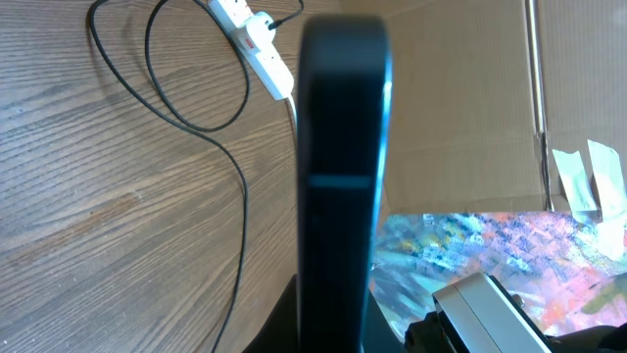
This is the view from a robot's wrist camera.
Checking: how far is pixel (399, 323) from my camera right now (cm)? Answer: 127.0 centimeters
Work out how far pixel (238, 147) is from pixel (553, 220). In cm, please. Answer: 88.2 centimeters
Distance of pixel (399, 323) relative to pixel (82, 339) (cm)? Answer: 118.6 centimeters
